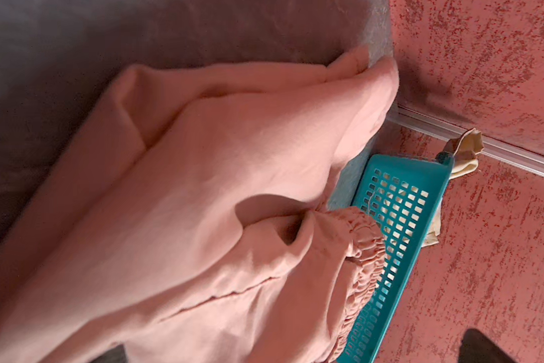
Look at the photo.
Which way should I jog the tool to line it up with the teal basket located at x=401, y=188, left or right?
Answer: right
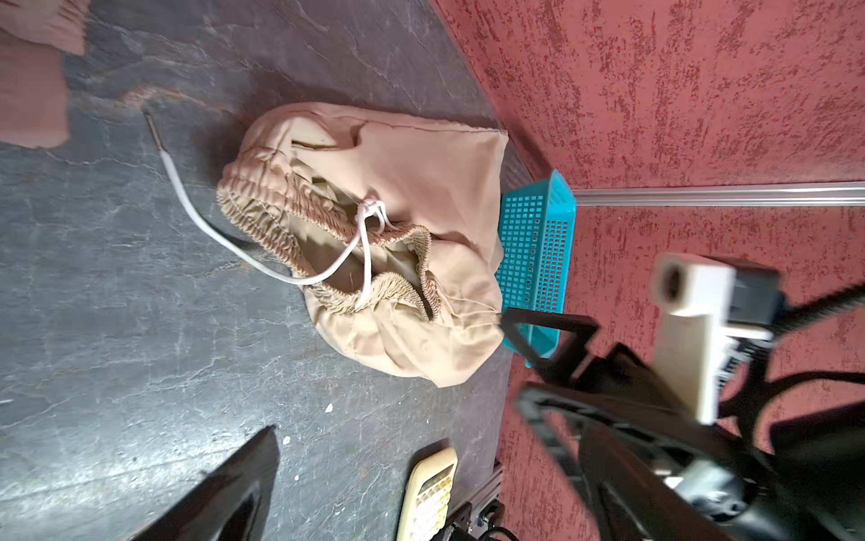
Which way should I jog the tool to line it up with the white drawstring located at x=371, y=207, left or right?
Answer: left
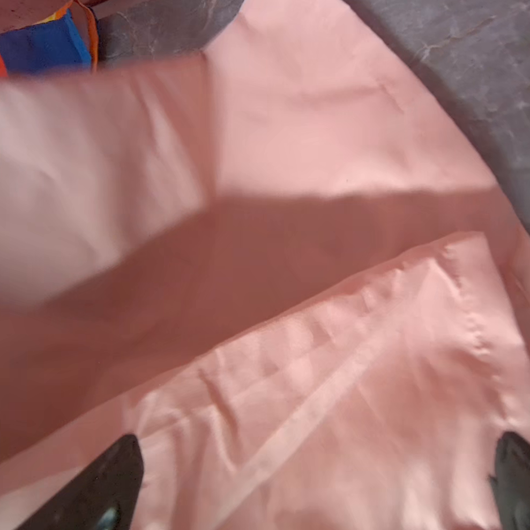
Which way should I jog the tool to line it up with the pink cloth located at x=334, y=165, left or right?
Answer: right
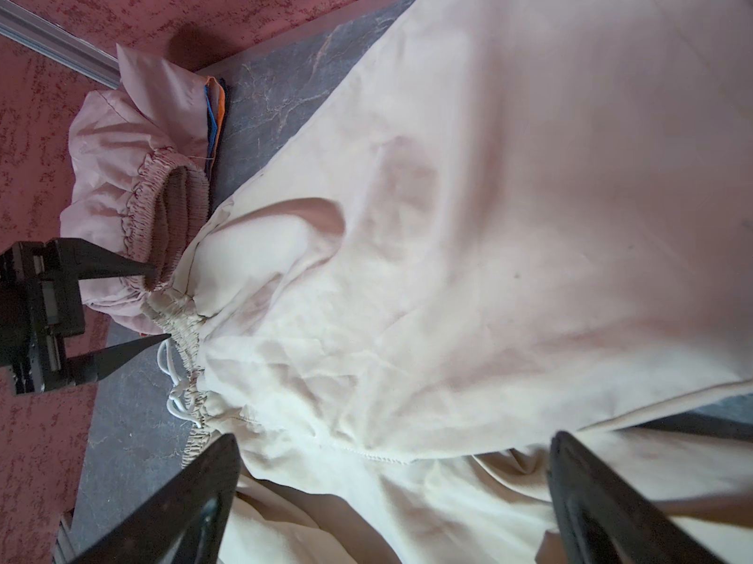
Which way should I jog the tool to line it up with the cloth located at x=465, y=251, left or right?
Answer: right
